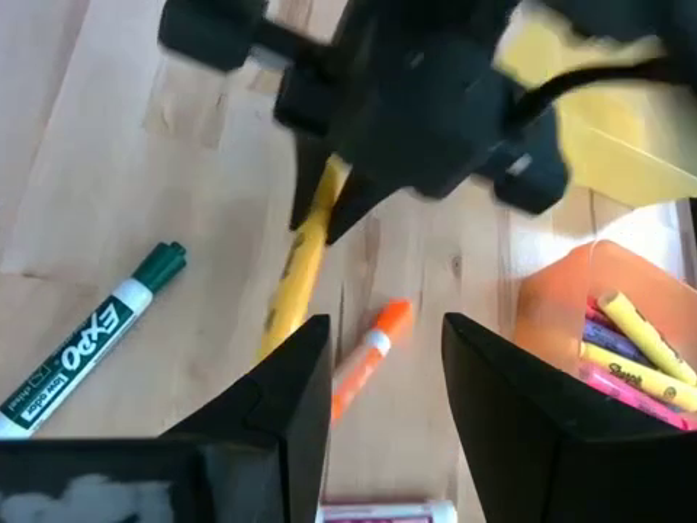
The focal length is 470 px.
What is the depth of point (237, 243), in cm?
27.0
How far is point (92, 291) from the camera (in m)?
0.233
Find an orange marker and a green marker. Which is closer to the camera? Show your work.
Orange marker: at (356, 369), depth ≈ 27.8 cm
Green marker: at (55, 378), depth ≈ 20.4 cm
Compare the depths: 20.4 < 27.8
Answer: green marker
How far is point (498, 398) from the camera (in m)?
0.081
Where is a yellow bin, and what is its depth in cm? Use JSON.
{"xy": [633, 130], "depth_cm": 45.6}
